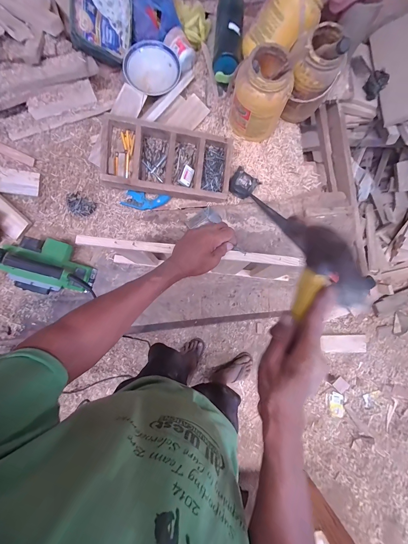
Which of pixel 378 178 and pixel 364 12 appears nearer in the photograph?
pixel 364 12

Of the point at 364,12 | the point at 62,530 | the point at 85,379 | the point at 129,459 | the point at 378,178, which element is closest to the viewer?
the point at 62,530

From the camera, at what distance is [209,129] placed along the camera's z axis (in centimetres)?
76.6

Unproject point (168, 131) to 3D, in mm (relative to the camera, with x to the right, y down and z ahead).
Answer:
(-101, -401, 656)

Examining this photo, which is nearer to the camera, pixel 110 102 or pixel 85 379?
pixel 110 102

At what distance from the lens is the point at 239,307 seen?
0.72 meters

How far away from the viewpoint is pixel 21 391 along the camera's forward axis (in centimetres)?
24.1

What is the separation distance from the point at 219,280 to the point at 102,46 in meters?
0.76

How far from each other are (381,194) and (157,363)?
60.92 inches

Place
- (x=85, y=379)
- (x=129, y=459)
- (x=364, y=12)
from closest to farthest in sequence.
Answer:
(x=129, y=459) < (x=364, y=12) < (x=85, y=379)

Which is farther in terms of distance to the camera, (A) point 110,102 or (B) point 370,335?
(B) point 370,335

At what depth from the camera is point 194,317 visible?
71.0 cm

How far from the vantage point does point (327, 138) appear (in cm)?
83.0

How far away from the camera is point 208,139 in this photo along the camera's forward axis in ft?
2.25

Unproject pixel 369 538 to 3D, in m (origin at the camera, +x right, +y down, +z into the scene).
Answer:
(0.926, 1.492, 1.290)

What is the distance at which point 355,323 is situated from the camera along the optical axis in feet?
4.46

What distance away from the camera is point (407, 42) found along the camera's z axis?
92.9 cm

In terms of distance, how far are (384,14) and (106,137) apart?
130.7 centimetres

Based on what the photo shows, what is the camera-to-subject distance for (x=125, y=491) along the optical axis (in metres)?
0.21

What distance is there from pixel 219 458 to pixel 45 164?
2.910 ft

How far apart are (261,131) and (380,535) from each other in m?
2.17

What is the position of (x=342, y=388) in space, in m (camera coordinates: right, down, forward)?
(0.832, 0.704, 1.390)

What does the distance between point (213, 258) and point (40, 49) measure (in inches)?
31.66
